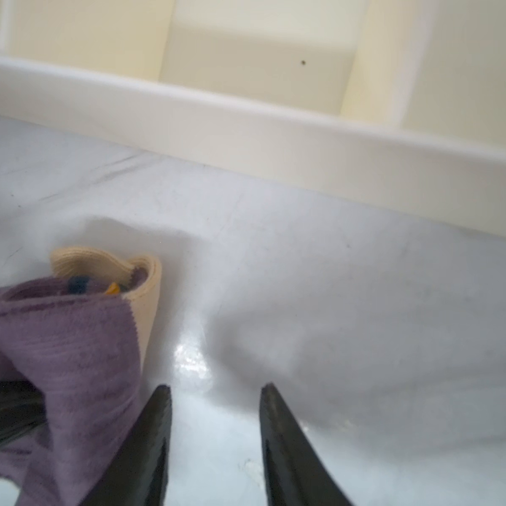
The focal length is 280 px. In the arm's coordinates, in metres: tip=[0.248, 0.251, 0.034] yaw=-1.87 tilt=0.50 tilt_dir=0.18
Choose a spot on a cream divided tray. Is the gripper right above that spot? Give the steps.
Cream divided tray: pixel (497, 85)
Where the gripper would land: (224, 371)
Error right in the image: about 0.089 m
Error up in the image: about 0.096 m
Image right, in the arm's axes = (cos(yaw), sin(yaw)) = (cos(-1.87), sin(-1.87)) = (-0.295, -0.956)
Image up, in the arm's axes = (-sin(yaw), cos(yaw)) = (0.956, -0.295)
Move = error right * image right + error up * image up = 0.089 * (-0.295, -0.956) + 0.096 * (0.956, -0.295) = (0.066, -0.113) m
Target = tip + move = (0.248, 0.251) + (0.066, -0.113) = (0.314, 0.138) m
Distance to move = sqrt(0.066^2 + (-0.113)^2) = 0.131 m
Lined up (within 0.02 m)? 0.131 >= 0.02, so no
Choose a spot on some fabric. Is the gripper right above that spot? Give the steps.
Fabric: pixel (56, 332)
Where the gripper would land: (224, 371)
Error right in the image: about -0.046 m
Error up in the image: about 0.023 m
Image right, in the arm's axes = (cos(yaw), sin(yaw)) = (cos(-1.87), sin(-1.87)) = (-0.295, -0.956)
Image up, in the arm's axes = (-sin(yaw), cos(yaw)) = (0.956, -0.295)
Move = error right * image right + error up * image up = -0.046 * (-0.295, -0.956) + 0.023 * (0.956, -0.295) = (0.036, 0.037) m
Target = tip + move = (0.248, 0.251) + (0.036, 0.037) = (0.284, 0.288) m
Distance to move = sqrt(0.036^2 + 0.037^2) = 0.052 m
Lined up (within 0.02 m)? 0.052 >= 0.02, so no
